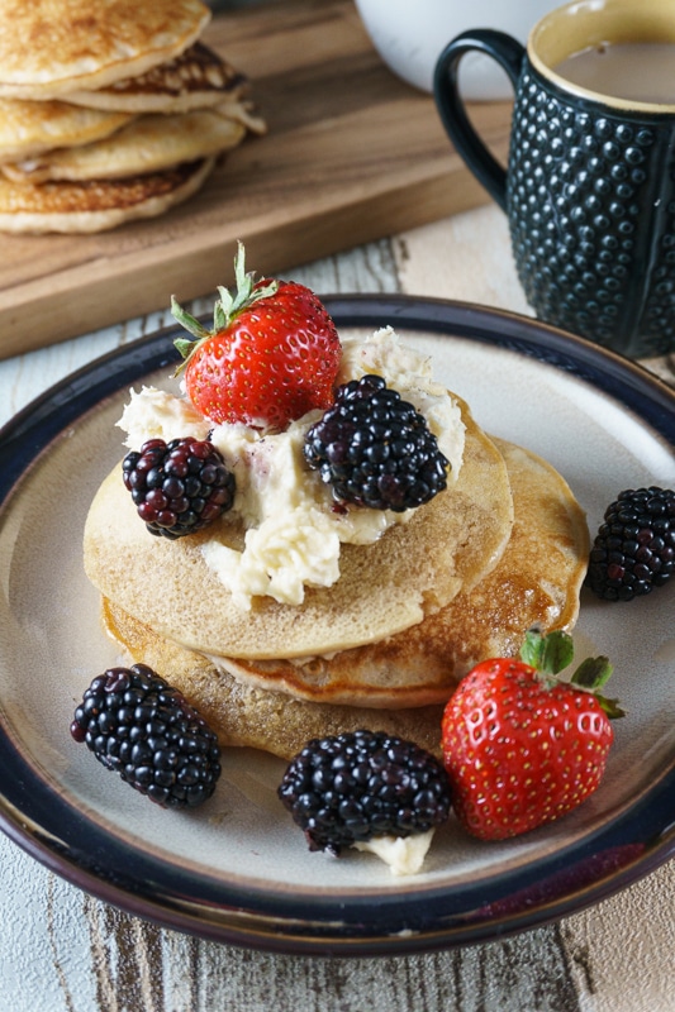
How far is the dark blackberry at (364, 789) from where the picture was taken? Roughly is fine.
29 cm
Work out how far the strawberry at (526, 738) is from the camera's viewpoint. Roughly is fine.
29 cm
How much distance lies between the strawberry at (526, 738) and the mug handle at (457, 106), point to point? Roughly is fine.
23 cm
Which lies at the greater depth: the stack of pancakes on plate at (357, 619) or point (602, 301)?
point (602, 301)
What's the depth of the golden brown pancake at (403, 657) in this frame? Roughly is fine.
33 cm
